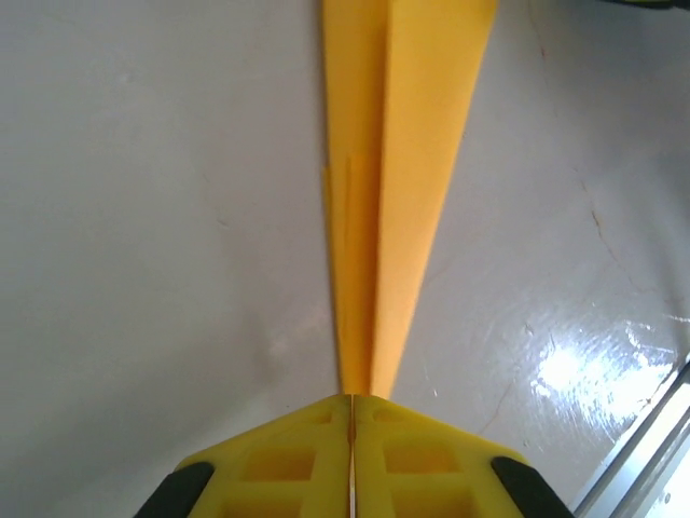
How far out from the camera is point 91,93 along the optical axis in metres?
0.087

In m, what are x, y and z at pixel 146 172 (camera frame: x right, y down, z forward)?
(-0.044, -0.019, 0.094)

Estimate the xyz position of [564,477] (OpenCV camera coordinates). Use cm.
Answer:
(10.3, 10.3, 19.7)

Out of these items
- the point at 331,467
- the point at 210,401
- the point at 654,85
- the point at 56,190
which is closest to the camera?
the point at 331,467

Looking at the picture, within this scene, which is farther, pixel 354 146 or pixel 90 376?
pixel 354 146

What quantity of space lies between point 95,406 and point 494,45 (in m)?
0.157

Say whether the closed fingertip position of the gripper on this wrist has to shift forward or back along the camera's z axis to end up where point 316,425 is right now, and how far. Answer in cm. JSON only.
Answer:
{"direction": "back", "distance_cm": 1.7}

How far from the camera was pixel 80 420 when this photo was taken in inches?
3.65

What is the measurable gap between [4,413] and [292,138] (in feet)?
0.287

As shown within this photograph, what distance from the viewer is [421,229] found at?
5.24 inches

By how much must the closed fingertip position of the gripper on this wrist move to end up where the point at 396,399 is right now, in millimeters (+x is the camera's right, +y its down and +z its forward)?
(15, 11, 45)

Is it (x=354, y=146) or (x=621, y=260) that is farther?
(x=621, y=260)

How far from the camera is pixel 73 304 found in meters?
0.090

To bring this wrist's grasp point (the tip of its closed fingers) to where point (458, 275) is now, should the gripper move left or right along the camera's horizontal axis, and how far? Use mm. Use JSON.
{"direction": "right", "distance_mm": 37}

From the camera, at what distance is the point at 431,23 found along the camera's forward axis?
125 millimetres

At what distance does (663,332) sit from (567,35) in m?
0.171

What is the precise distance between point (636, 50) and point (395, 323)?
170 mm

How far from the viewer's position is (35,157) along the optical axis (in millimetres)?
83

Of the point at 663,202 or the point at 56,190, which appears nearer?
the point at 56,190

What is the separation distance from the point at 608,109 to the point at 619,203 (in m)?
0.043

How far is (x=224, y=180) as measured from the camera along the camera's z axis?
0.103 metres

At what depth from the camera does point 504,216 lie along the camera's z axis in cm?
15.5

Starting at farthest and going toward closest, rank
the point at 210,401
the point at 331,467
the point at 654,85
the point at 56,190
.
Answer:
1. the point at 654,85
2. the point at 210,401
3. the point at 56,190
4. the point at 331,467

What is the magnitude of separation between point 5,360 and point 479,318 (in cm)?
13.6

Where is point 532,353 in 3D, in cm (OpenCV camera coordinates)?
(7.6, 3.9, 17.3)

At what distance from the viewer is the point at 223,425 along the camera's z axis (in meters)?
0.109

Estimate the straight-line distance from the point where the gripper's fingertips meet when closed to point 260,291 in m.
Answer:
0.039
